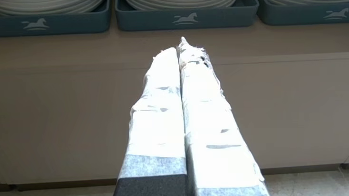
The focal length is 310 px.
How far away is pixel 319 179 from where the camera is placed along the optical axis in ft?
2.52

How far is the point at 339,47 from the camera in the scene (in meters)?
0.52

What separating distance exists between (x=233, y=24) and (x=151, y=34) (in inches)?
5.73

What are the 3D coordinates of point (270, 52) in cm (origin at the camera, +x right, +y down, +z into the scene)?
(15.6, -7.6, 50.4)

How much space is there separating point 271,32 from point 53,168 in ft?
1.69

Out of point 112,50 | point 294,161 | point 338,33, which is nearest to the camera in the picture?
point 112,50

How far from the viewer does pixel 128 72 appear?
19.21 inches

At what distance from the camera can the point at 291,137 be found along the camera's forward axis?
655mm

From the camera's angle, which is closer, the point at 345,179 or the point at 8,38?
the point at 8,38

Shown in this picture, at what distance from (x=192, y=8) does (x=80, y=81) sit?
0.23 m

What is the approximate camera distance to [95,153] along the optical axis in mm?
626

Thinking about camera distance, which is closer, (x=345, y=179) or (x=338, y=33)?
(x=338, y=33)

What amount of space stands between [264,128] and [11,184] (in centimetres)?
58.2

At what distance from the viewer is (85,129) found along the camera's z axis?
22.54 inches

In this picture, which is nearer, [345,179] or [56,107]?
[56,107]

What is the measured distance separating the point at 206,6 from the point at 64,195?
1.764ft

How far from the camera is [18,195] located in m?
0.72

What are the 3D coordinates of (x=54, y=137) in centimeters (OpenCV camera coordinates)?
(-23.0, 7.4, 57.9)

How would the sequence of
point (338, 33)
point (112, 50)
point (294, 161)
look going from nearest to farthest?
1. point (112, 50)
2. point (338, 33)
3. point (294, 161)

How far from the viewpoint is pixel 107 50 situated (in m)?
0.49

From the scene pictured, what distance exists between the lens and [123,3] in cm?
56.4

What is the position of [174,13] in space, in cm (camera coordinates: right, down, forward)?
(0.0, -14.5, 51.6)

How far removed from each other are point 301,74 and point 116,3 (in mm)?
344
